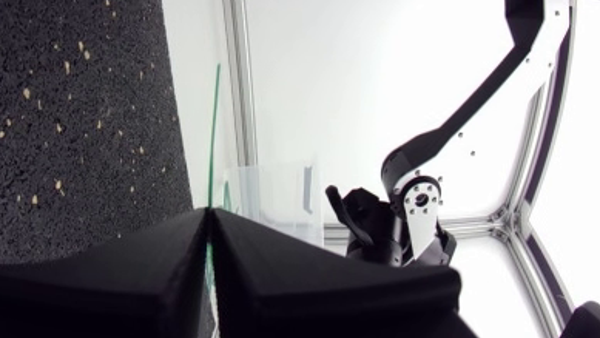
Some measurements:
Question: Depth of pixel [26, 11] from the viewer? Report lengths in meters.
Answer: about 0.122 m

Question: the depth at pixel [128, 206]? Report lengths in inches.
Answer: about 9.9 in

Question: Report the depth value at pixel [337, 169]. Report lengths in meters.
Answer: about 0.850 m

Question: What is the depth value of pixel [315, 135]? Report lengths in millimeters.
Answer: about 803 mm

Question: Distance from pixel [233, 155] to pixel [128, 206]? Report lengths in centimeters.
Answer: about 50.1 cm

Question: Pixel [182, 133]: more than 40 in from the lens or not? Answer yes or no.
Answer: no

